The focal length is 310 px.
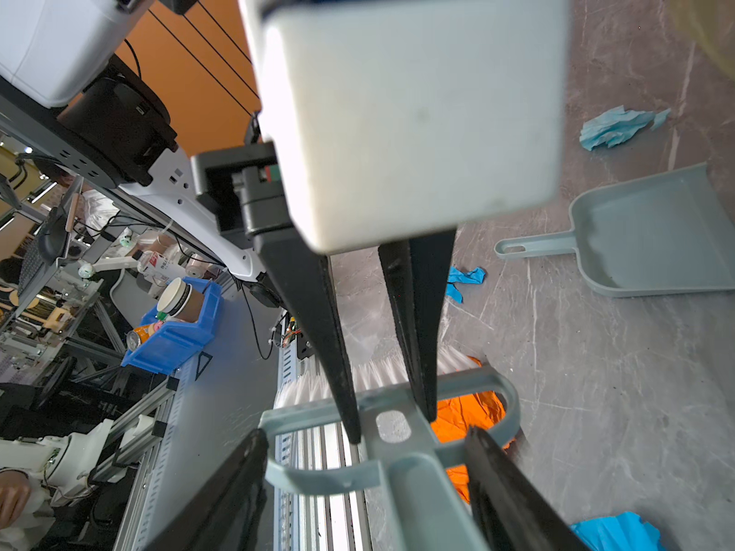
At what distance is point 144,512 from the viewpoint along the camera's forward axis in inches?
23.27

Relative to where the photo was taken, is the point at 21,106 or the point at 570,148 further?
the point at 570,148

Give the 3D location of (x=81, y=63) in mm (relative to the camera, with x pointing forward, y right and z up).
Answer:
(206, -196, 136)

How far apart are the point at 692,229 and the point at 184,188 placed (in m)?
0.516

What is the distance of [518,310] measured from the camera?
0.342 meters

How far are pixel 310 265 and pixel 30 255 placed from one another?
992 millimetres

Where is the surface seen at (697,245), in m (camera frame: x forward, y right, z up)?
(0.272, 0.288, 0.025)

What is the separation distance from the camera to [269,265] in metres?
0.096

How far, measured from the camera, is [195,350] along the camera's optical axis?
0.787 m

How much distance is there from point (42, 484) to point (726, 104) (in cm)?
137.9

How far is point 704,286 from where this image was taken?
0.253m

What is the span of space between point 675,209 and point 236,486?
407 millimetres

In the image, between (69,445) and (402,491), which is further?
(69,445)

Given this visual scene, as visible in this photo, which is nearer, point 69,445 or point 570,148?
point 570,148

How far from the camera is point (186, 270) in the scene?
0.955m

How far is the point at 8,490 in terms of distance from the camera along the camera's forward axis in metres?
0.647

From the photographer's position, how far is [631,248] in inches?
11.91

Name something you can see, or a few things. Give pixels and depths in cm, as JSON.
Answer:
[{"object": "grey-green dustpan", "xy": [651, 239], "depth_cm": 29.6}, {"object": "light blue scrap", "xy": [618, 126], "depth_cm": 36.2}]
